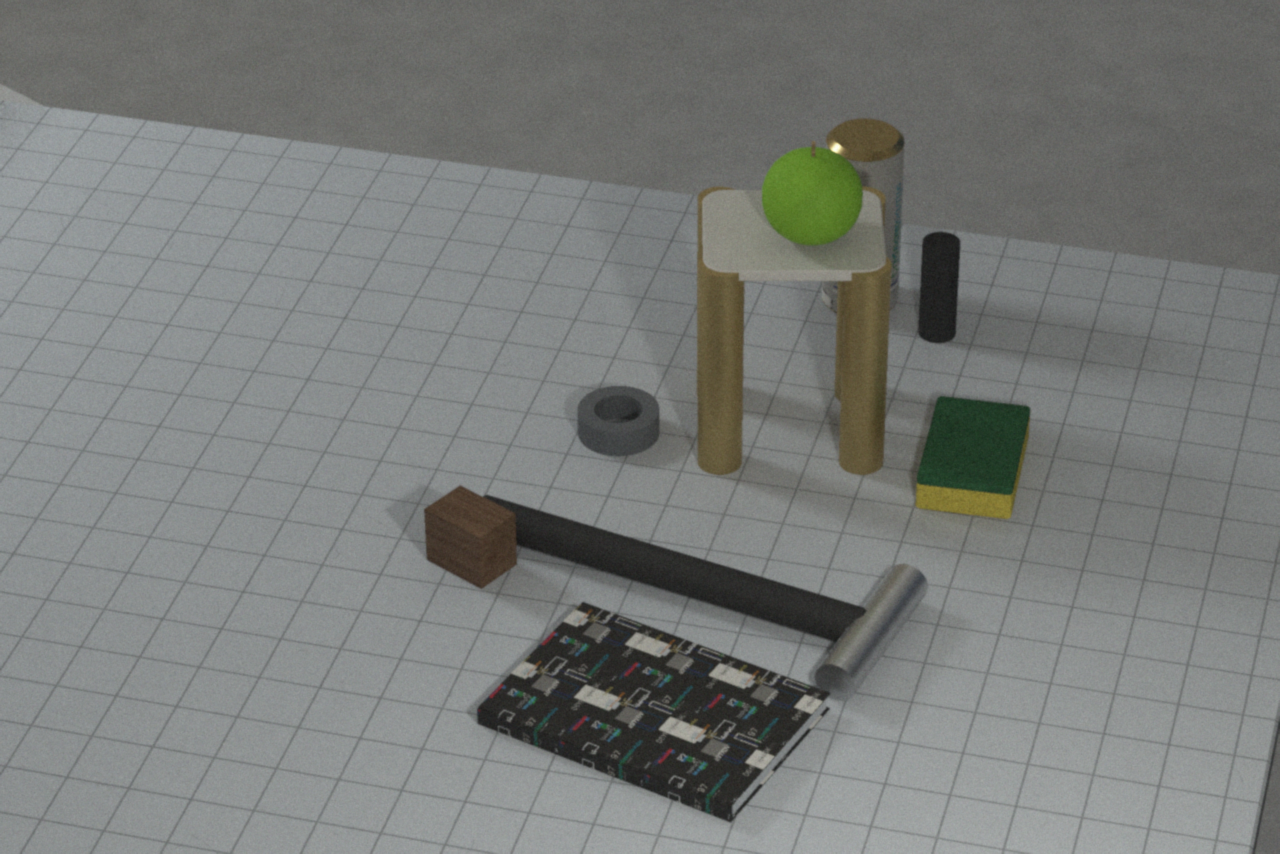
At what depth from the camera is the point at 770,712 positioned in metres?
2.18

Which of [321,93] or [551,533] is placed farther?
[321,93]

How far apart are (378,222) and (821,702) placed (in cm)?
63.2

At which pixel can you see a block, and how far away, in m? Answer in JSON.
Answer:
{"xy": [470, 536], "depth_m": 2.285}

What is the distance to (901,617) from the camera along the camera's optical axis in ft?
7.38

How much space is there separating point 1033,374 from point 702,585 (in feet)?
1.12

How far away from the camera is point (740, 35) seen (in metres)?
4.50

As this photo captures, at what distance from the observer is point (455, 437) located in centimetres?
243.6

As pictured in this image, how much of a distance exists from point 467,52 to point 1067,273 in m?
1.97

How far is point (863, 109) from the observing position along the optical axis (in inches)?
171.33

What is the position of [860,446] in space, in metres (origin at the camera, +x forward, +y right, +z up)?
(2.386, 0.142, -0.013)

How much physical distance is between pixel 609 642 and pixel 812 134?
6.995 feet

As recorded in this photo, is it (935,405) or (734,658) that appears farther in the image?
(935,405)

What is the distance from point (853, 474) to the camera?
240.0 centimetres

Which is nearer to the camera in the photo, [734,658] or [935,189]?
[734,658]

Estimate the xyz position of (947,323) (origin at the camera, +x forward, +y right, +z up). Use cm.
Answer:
(251.6, 21.0, 7.1)

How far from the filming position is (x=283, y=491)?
2388mm

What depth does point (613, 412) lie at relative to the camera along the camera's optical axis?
96.42 inches
